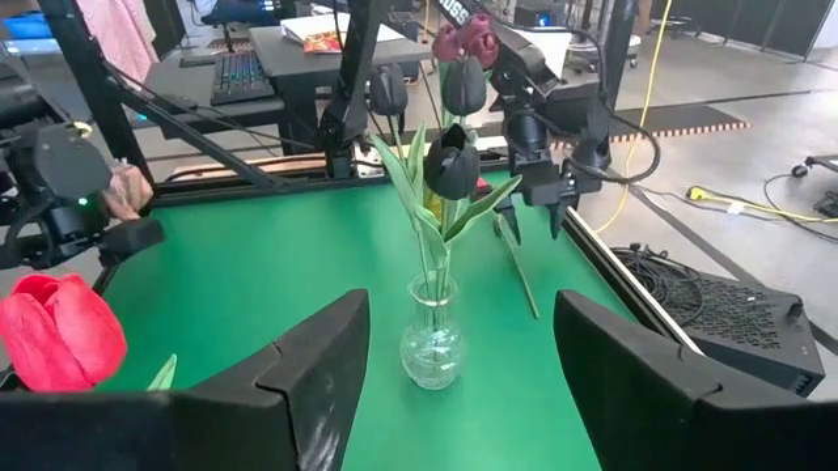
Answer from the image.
Question: Before grasping the leaf at 481,207, should you move the gripper right?
Answer: yes

Question: would 10 cm of forward travel leave the gripper short of the leaf at 481,207
Answer: yes

